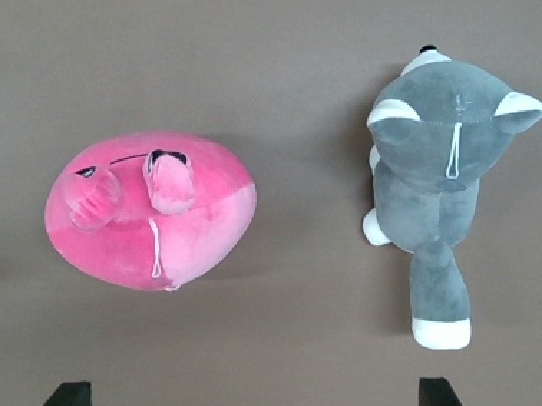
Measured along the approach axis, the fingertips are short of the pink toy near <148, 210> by 11.2 inches.
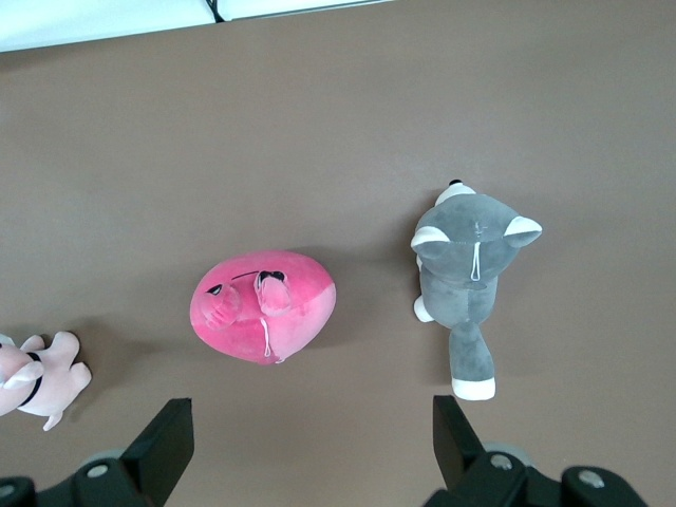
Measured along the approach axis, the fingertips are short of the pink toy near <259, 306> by 12.0 inches.
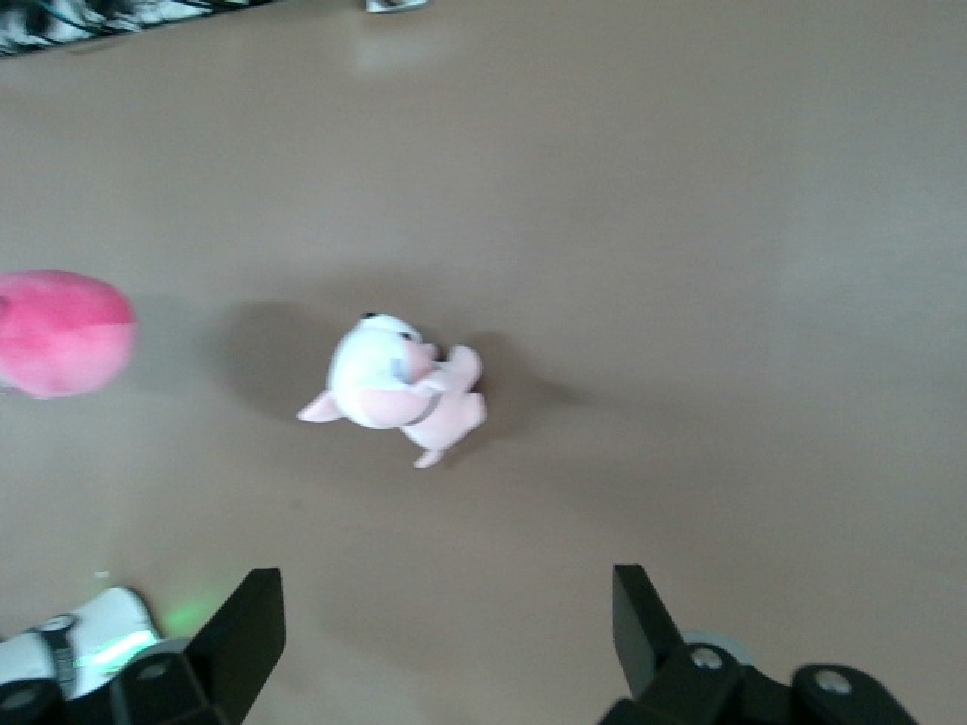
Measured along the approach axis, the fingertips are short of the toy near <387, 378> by 15.1 inches.
